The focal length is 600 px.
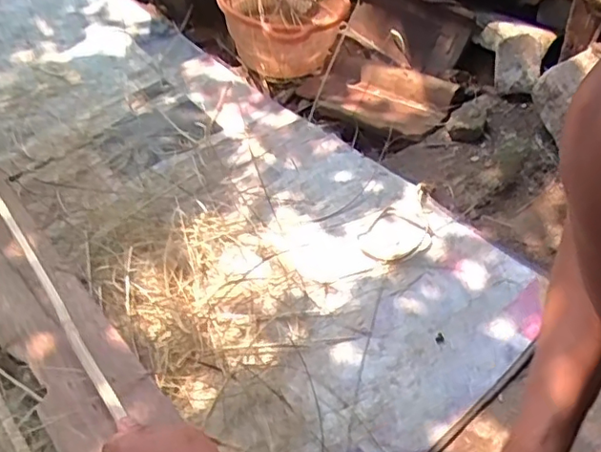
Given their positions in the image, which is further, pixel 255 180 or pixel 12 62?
pixel 12 62

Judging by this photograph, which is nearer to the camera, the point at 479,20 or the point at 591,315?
the point at 591,315

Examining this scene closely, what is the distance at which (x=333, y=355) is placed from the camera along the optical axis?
28.23 inches

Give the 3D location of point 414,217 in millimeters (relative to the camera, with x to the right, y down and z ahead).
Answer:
(164, -12, 851)

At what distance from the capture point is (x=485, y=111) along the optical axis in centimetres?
97.6

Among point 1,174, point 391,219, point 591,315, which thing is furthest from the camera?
point 1,174

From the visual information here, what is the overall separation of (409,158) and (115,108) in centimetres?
57.9

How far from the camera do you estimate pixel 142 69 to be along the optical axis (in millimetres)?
1230

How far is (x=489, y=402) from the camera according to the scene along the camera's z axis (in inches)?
25.79

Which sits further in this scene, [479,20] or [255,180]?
[479,20]

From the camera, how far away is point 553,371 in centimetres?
41.1

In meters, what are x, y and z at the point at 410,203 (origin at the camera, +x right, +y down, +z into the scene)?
(0.164, -0.034, 0.877)

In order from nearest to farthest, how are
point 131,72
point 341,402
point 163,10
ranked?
point 341,402 → point 131,72 → point 163,10

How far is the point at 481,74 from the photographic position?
109.3cm

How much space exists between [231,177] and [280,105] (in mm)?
217

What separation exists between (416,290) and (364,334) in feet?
0.32

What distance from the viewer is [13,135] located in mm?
1103

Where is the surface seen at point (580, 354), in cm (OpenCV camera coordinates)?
(19.4, 8.9, 40.4)

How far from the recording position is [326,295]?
78.3cm

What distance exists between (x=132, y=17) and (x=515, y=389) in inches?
45.80

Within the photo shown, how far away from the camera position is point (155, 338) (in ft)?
2.53

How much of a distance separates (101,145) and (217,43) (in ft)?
1.21

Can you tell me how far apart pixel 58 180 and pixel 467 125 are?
691 mm
